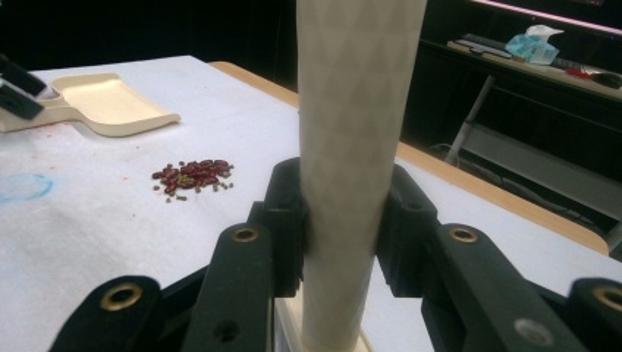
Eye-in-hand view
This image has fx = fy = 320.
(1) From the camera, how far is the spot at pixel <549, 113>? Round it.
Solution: 54 in
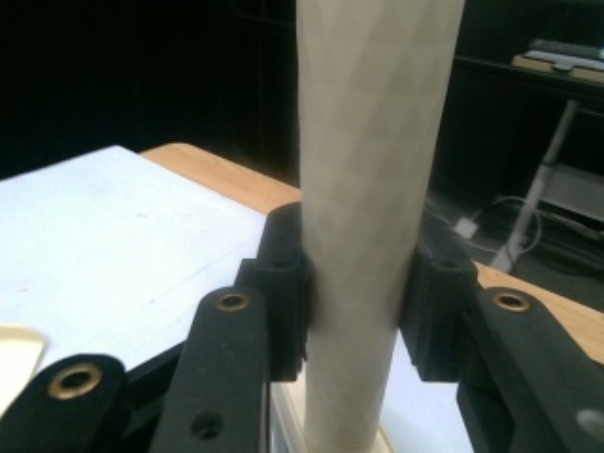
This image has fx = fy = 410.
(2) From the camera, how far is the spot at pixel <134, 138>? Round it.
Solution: 51 in
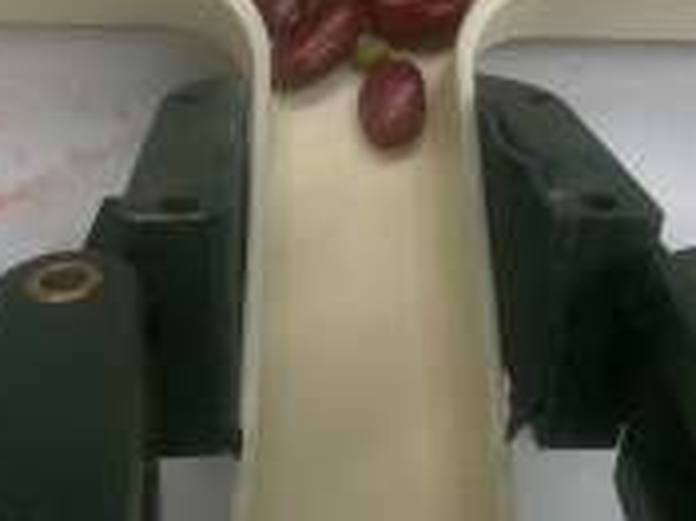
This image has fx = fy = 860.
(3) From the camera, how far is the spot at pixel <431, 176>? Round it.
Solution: 4 in
